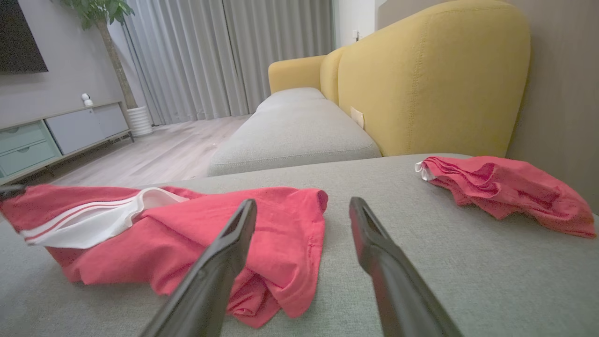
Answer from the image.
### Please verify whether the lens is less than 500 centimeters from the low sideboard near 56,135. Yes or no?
Yes

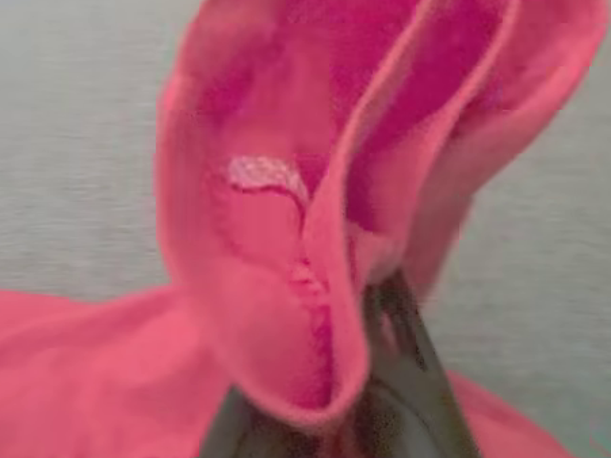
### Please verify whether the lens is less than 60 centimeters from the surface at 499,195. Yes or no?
Yes

